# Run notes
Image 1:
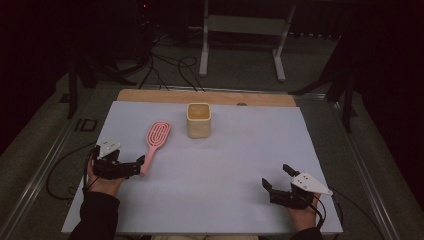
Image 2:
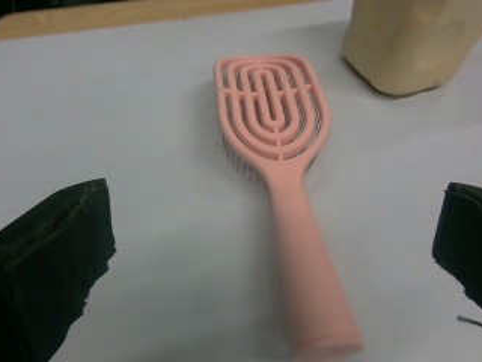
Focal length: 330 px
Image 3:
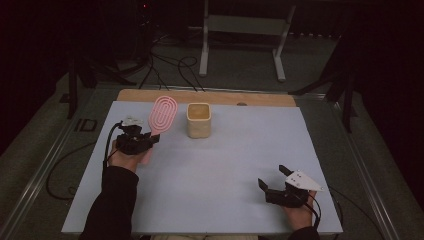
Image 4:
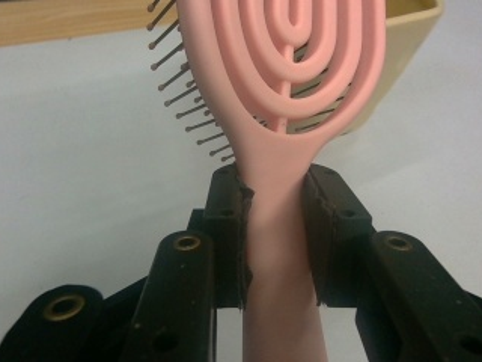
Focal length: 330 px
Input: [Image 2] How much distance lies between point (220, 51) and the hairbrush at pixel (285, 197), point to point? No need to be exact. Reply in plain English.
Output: 19 cm or so.
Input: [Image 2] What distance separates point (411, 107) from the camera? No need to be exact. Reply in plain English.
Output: Around 27 cm.
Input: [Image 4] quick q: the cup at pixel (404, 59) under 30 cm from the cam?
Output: Yes.
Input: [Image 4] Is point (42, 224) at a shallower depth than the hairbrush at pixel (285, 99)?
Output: No.
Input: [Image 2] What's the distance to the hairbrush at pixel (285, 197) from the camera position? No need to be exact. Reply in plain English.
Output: It's 18 cm away.
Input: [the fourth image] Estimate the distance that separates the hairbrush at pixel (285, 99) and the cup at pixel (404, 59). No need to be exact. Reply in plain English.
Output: Close to 17 cm.
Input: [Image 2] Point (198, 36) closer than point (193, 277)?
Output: No.
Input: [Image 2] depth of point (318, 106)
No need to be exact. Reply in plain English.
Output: Around 22 cm.
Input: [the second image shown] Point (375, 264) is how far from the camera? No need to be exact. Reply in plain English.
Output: 19 cm from the camera.
